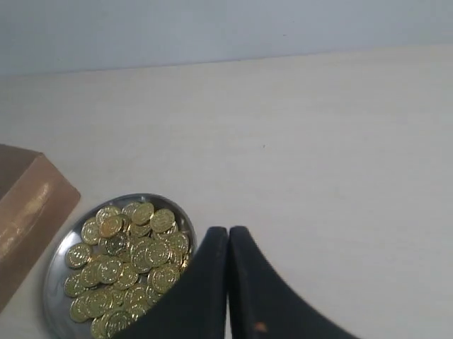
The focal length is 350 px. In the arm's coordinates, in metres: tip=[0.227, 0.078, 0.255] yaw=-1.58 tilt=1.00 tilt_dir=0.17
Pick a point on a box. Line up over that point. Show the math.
Box: pixel (29, 212)
Going straight down, the gripper lands: below the image
Error right in the image ≈ -0.323 m
Error up in the image ≈ 0.163 m
Image right, in the arm's axes = (cos(yaw), sin(yaw)) = (cos(-1.58), sin(-1.58)) = (-0.009, -1.000)
Image up, in the arm's axes = (-sin(yaw), cos(yaw)) = (1.000, -0.009)
Move = error right × image right + error up × image up = -0.323 × (-0.009, -1.000) + 0.163 × (1.000, -0.009) = (0.166, 0.322) m
Target = tip + move = (0.227, 0.078) + (0.166, 0.322) = (0.393, 0.400) m
Length of the move = √(0.166² + 0.322²) = 0.362 m
Already lined up (within 0.02 m)? 0.362 ≥ 0.02, so no
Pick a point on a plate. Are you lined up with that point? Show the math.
Plate: pixel (54, 262)
Going straight down, the gripper lands: below the image
Error right in the image ≈ -0.299 m
Error up in the image ≈ 0.110 m
Image right, in the arm's axes = (cos(yaw), sin(yaw)) = (cos(-1.58), sin(-1.58)) = (-0.009, -1.000)
Image up, in the arm's axes = (-sin(yaw), cos(yaw)) = (1.000, -0.009)
Move = error right × image right + error up × image up = -0.299 × (-0.009, -1.000) + 0.110 × (1.000, -0.009) = (0.113, 0.298) m
Target = tip + move = (0.227, 0.078) + (0.113, 0.298) = (0.340, 0.376) m
Length of the move = √(0.113² + 0.298²) = 0.319 m
Lined up (within 0.02 m)? 0.319 ≥ 0.02, so no
